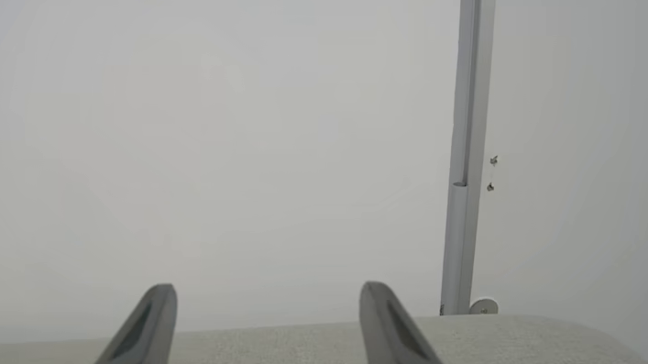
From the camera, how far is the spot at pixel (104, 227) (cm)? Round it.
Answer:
56 cm or so.
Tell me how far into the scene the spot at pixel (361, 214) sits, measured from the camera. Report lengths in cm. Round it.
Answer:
Roughly 62 cm.
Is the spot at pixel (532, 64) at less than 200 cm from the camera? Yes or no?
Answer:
yes
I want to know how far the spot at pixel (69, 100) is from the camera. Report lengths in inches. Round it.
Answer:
Roughly 20 in.
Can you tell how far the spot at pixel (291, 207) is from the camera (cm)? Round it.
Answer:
The depth is 60 cm.
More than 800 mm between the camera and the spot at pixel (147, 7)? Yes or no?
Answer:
no
